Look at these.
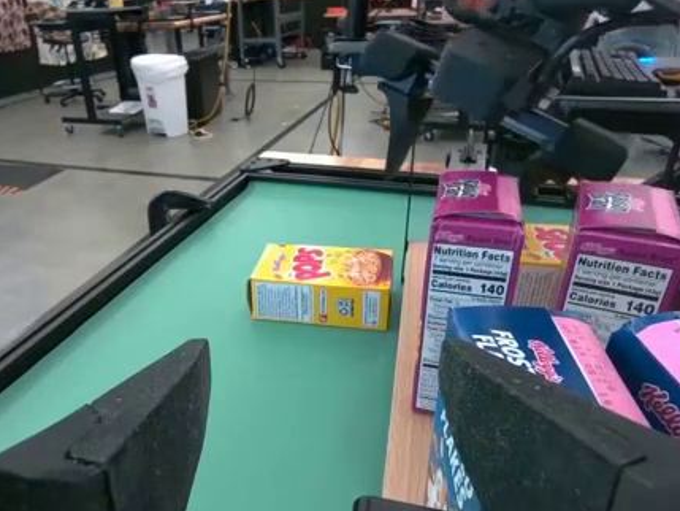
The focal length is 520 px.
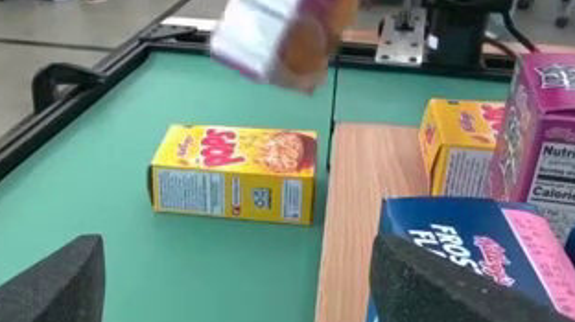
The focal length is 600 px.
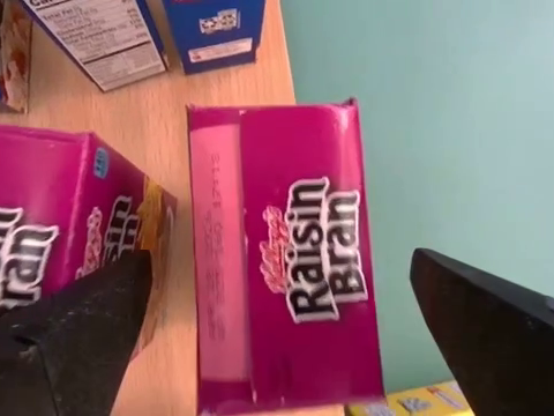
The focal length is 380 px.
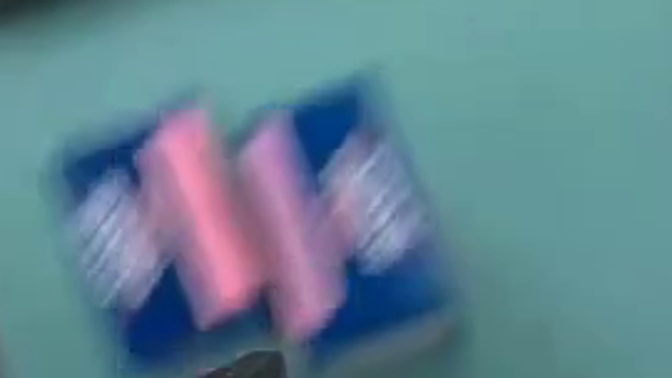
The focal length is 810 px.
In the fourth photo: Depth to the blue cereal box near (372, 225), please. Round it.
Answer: 0.2 meters from the camera.
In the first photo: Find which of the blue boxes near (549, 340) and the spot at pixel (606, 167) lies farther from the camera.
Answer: That would be the spot at pixel (606, 167).
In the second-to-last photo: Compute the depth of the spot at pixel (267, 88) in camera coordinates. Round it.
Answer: Close to 0.2 meters.
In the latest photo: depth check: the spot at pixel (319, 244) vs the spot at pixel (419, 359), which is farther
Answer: I'd go with the spot at pixel (419, 359).
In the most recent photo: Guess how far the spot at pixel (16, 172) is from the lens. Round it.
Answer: Estimated at 0.4 meters.
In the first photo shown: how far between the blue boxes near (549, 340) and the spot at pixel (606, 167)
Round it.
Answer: Approximately 0.2 meters.
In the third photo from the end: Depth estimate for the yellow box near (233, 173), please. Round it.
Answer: About 0.4 meters from the camera.
